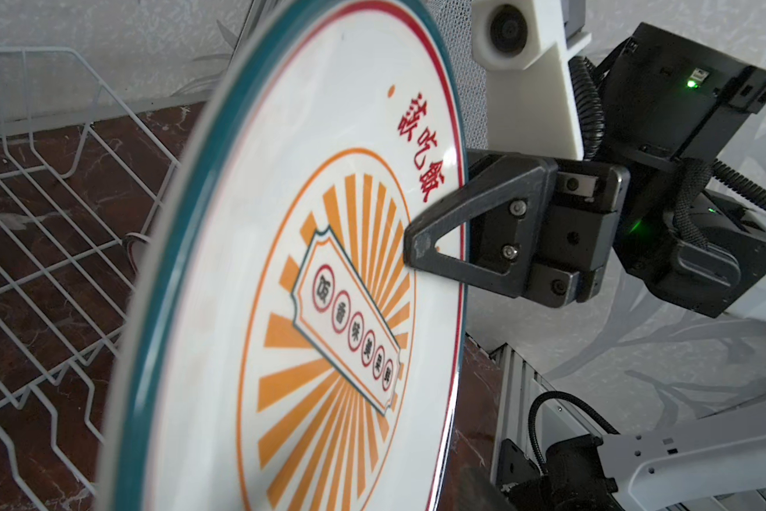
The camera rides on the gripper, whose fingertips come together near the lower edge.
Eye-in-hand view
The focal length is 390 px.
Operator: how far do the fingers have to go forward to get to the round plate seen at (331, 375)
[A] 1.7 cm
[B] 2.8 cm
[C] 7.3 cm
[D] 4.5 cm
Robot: B
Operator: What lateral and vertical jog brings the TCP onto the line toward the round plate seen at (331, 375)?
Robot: left: 0.0 cm, up: 1.0 cm
